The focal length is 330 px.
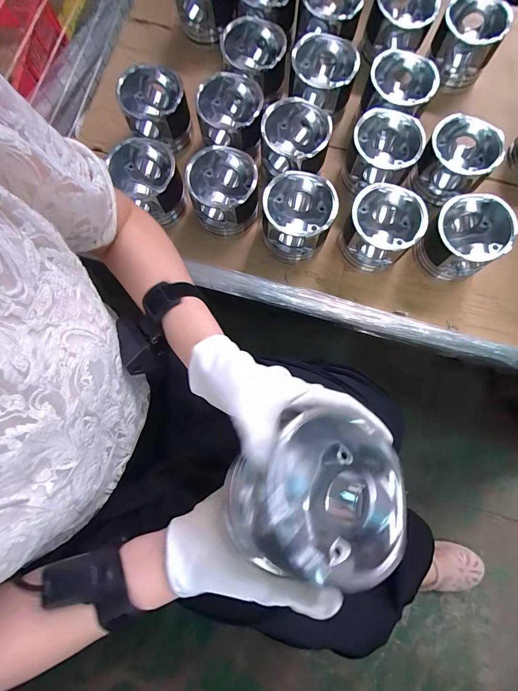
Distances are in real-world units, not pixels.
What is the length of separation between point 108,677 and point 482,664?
0.803 metres

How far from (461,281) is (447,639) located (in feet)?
2.504

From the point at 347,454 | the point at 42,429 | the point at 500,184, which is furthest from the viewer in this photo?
the point at 500,184

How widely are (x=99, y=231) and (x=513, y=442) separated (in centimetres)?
95.9

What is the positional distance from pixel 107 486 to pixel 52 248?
9.67 inches

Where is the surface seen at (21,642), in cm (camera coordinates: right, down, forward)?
(-19.9, 24.9, 28.1)

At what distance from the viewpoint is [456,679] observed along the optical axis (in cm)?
71.2

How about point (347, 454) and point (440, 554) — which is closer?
point (347, 454)

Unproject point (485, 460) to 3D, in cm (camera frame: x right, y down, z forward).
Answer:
(53.6, 27.1, 79.0)

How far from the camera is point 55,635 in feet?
0.945

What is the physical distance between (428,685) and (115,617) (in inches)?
31.96

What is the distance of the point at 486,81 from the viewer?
0.646 m

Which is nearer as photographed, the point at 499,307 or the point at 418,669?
the point at 499,307

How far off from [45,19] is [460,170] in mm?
1322

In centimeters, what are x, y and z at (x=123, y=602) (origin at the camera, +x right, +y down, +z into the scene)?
(-11.3, 21.5, 28.0)

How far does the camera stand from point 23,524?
233 millimetres

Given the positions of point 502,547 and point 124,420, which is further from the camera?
point 502,547

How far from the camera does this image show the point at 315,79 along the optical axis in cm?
55.8

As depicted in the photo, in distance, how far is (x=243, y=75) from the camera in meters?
0.565

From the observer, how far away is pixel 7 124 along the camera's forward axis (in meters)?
0.215

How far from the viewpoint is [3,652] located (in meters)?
0.275

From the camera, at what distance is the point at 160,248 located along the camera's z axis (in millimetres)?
356

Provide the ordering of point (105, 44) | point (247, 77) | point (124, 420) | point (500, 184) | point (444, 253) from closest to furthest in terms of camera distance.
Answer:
point (124, 420) < point (444, 253) < point (247, 77) < point (500, 184) < point (105, 44)
